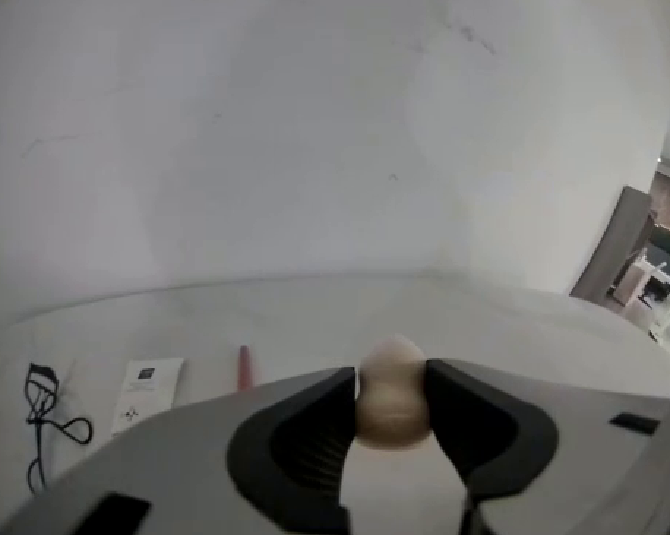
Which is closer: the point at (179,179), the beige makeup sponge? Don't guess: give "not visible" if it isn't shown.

the beige makeup sponge

